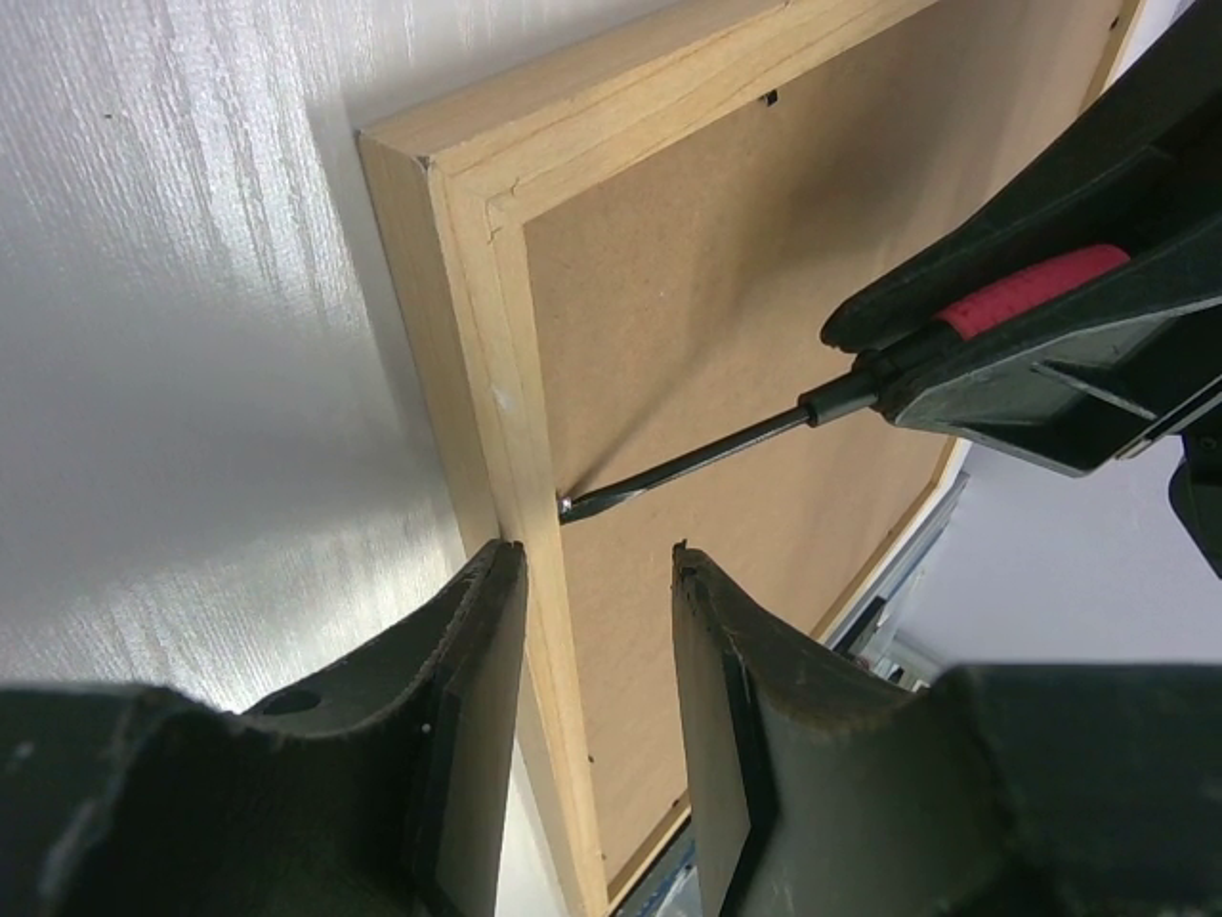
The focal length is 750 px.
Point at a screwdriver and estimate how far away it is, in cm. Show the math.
Location: (1016, 295)
Edges: (576, 521), (1122, 249)
Size in the image = √((1122 - 576)² + (521 - 249)²) = 610 px
Actual size ≈ 15.2 cm
Distance = focal length · actual size / size in the image = 750 · 15.2 / 610 = 18.7 cm
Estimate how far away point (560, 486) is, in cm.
16.5
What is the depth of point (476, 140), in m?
0.098
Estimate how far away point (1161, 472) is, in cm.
70.0
